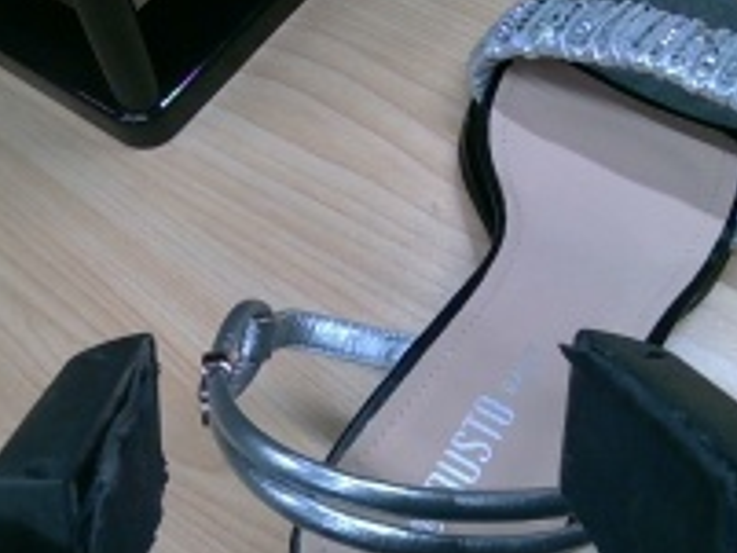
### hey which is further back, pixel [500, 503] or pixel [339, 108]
That's pixel [339, 108].

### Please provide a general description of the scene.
A sandal with shiny metallic straps and a pale insole rests on a light surface with a wood-grain pattern. Two dark gripper fingers extend into view from the lower left and lower right. A glossy black object with a rounded corner is partly visible at the upper left.

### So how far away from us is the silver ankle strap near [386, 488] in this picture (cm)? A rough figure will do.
Around 13 cm.

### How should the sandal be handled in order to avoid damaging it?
It should be grasped gently by the sides of its sole, without pulling on the thin straps or scraping the decorated band.

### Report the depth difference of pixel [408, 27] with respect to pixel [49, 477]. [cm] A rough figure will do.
The gap is 22 cm.

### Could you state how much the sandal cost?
The price of the sandal cannot be determined from this photo.

